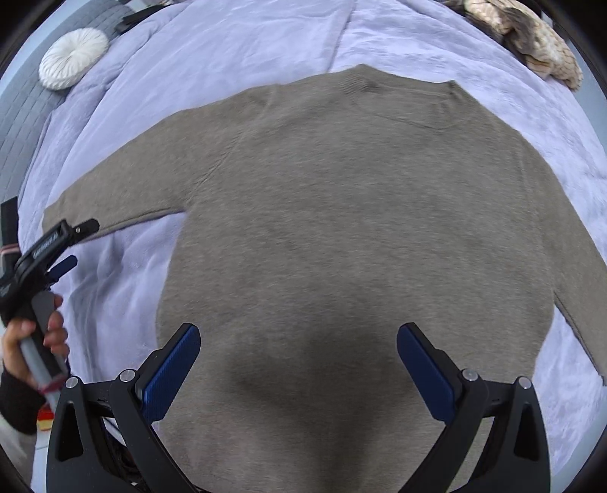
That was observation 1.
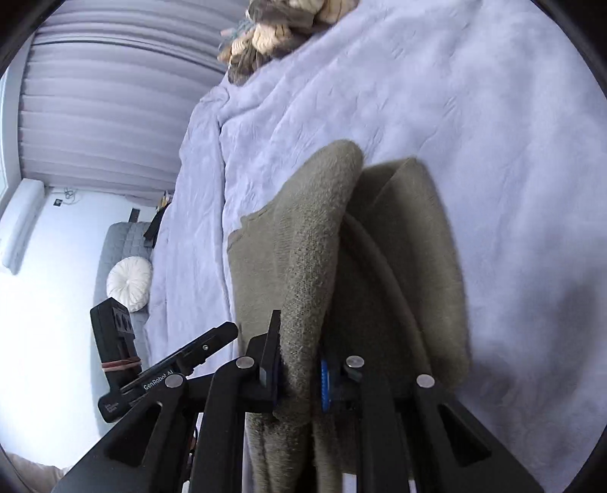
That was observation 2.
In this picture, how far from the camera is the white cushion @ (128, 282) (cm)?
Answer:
104.6
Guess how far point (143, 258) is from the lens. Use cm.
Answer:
114.0
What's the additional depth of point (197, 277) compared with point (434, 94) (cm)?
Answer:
41.8
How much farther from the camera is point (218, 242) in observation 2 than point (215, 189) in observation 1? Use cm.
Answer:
26.9
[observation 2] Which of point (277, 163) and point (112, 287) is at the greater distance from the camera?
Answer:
point (112, 287)
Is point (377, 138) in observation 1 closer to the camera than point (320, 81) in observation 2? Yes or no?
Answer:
yes
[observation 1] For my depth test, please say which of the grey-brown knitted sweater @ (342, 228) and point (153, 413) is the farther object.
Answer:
grey-brown knitted sweater @ (342, 228)
